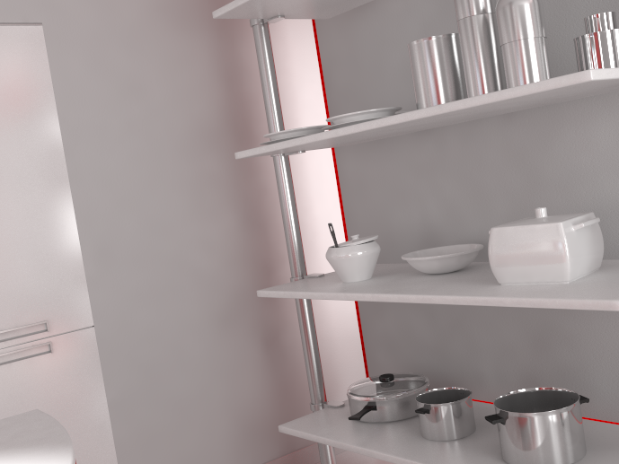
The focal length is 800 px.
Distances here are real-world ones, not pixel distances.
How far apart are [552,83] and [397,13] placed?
126 centimetres

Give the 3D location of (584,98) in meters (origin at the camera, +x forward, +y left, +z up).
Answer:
(2.38, -0.83, 0.40)

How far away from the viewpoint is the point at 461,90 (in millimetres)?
2254

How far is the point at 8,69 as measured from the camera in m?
2.95

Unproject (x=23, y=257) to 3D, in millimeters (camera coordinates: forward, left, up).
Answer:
(2952, 1053, -93)

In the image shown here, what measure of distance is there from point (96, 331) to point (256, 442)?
903 mm

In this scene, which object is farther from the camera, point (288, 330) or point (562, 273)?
point (288, 330)

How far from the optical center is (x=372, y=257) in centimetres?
270

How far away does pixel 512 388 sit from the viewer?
278cm

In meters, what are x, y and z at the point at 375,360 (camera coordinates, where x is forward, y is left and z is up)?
(3.35, -0.28, -0.54)

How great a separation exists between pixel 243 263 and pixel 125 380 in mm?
721

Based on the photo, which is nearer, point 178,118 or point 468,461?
point 468,461

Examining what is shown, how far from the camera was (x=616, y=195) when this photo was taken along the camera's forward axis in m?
2.35

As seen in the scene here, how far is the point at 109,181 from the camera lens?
124 inches

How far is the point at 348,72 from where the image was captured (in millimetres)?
3203

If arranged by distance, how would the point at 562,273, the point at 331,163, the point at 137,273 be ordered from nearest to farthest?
the point at 562,273 < the point at 137,273 < the point at 331,163

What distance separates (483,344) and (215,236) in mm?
1244

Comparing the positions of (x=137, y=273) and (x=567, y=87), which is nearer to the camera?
(x=567, y=87)

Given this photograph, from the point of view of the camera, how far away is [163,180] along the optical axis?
3.30m

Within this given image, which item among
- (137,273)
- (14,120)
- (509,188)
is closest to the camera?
(509,188)

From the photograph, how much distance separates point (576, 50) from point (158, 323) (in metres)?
1.98

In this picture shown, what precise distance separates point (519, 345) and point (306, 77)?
1697mm

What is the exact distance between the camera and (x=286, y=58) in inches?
146
